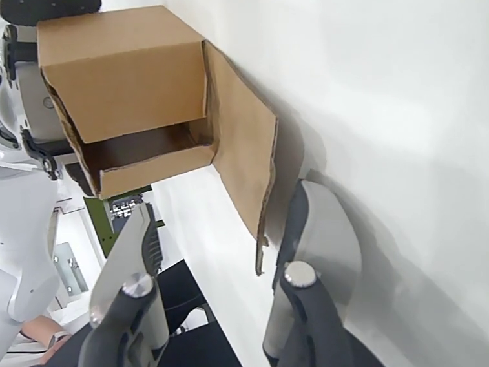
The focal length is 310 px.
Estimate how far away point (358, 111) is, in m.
0.074
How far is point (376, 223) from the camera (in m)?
0.080
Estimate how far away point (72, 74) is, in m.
0.136
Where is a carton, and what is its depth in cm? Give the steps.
Position in the image: (150, 102)
Endpoints: (129, 191), (202, 37)
Size in pixels = sqrt((202 - 129)^2 + (191 - 37)^2) = 170 px
True size: about 9.1 cm
Distance = focal length * true size / size in pixels = 310 * 9.1 / 170 = 16.6 cm
